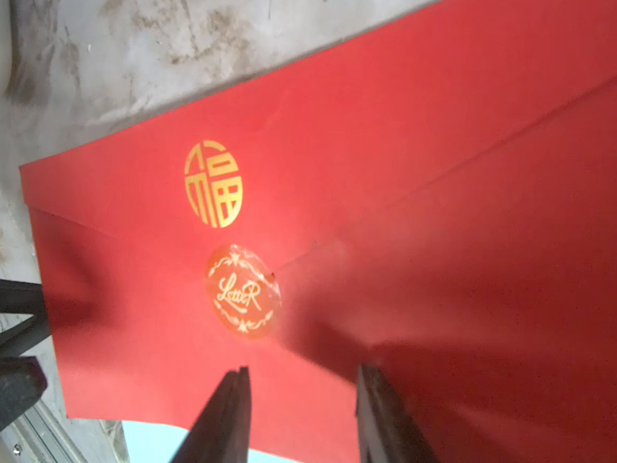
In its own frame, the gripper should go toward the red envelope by 1.4 inches to the right and 2.1 inches up.
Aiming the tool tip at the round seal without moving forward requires 0.8 inches to the left and 0.3 inches up.
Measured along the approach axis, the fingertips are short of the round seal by 1.0 inches.
